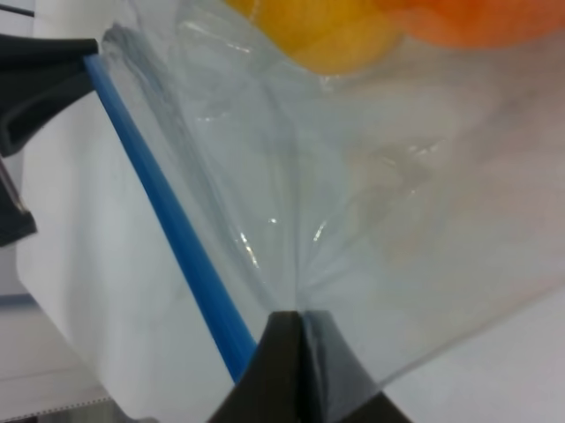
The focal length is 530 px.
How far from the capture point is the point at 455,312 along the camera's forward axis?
0.21m

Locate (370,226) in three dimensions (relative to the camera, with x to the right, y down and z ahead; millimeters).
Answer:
(41, 5, 240)

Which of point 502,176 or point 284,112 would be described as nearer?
point 502,176

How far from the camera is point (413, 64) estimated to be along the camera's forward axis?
0.681 ft

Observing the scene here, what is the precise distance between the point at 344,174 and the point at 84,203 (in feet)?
0.93

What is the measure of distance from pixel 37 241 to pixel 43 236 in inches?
0.68

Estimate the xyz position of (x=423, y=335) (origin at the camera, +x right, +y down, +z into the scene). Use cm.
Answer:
(5.8, 4.9, 21.9)

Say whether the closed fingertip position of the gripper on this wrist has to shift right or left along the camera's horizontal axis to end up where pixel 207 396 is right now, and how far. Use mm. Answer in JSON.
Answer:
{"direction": "left", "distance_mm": 50}

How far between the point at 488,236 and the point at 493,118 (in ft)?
0.14

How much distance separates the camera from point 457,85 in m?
0.19

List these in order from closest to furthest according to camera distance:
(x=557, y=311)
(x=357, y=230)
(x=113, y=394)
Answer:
(x=557, y=311), (x=357, y=230), (x=113, y=394)

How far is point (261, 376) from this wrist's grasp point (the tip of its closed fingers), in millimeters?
33

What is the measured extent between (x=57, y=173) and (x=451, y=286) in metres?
0.40

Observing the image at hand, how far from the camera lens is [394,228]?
0.23m

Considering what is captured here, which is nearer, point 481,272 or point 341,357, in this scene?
point 341,357

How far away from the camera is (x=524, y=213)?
189 mm

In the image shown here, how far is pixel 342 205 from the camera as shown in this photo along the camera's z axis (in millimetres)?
252

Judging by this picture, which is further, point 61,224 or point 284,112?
point 61,224

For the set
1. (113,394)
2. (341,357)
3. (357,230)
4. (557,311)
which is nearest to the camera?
(341,357)

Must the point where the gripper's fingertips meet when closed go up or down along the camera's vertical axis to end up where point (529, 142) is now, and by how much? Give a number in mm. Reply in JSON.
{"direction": "up", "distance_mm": 55}

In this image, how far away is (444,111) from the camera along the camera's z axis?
19.7cm

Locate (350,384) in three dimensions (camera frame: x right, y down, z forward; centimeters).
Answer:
(1.1, 2.8, 8.7)

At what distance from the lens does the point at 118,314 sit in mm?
411

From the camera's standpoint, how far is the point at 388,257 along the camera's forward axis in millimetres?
233

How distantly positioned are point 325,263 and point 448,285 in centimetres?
6.4

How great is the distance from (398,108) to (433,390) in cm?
11.3

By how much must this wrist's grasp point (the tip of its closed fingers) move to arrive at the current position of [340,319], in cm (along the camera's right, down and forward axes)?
(2.3, 1.8, 12.7)
